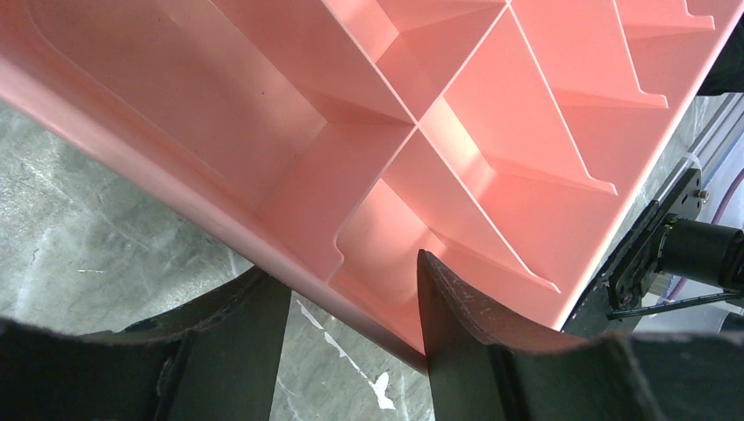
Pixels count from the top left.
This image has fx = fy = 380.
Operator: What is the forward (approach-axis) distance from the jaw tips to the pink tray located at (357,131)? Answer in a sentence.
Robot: The remaining forward travel before the fingers are even with the pink tray located at (357,131) is 3.8 cm.
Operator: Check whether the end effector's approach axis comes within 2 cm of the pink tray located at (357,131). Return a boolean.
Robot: false
